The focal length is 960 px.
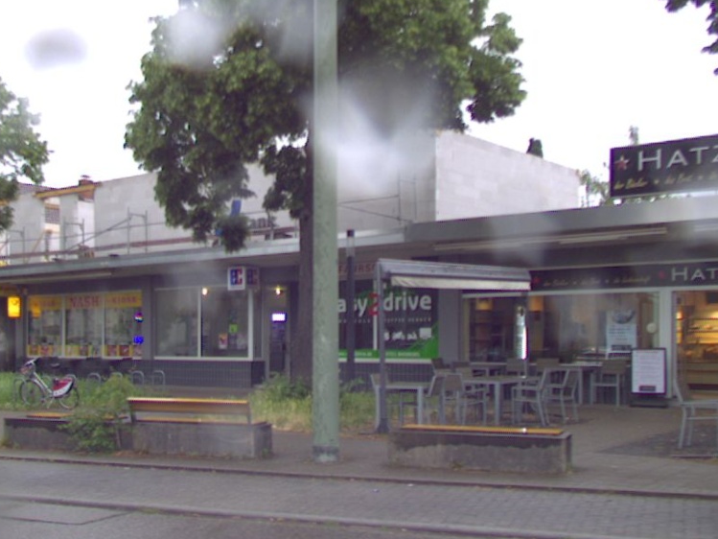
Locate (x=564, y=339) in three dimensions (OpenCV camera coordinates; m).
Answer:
(5.31, 1.81, 26.07)

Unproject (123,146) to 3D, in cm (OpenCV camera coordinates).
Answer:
(-442, -224, 1764)

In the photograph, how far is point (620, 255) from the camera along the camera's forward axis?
20842 mm

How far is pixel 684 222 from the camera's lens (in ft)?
62.3

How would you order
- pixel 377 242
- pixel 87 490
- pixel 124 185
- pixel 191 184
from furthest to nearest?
pixel 124 185 → pixel 377 242 → pixel 191 184 → pixel 87 490

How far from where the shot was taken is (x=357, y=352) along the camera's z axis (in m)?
29.0

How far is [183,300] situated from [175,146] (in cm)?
1236

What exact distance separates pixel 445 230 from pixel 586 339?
782 centimetres

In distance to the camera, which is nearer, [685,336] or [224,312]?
[685,336]

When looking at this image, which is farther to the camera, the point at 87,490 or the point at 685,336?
the point at 685,336

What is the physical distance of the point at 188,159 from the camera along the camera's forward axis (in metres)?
16.5

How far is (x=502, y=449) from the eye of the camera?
10826 millimetres

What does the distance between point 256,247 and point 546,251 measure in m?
7.11

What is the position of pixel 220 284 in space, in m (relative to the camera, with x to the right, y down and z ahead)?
(-3.99, 0.41, 27.05)

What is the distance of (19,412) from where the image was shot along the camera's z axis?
19550 millimetres

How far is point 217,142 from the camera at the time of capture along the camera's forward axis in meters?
16.8

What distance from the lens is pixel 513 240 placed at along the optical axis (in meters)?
20.8

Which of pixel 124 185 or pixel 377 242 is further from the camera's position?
pixel 124 185

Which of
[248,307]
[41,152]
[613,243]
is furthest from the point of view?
[248,307]

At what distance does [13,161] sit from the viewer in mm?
24468

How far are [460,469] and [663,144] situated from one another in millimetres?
10709

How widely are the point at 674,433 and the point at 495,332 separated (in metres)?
8.73

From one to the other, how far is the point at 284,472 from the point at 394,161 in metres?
13.6
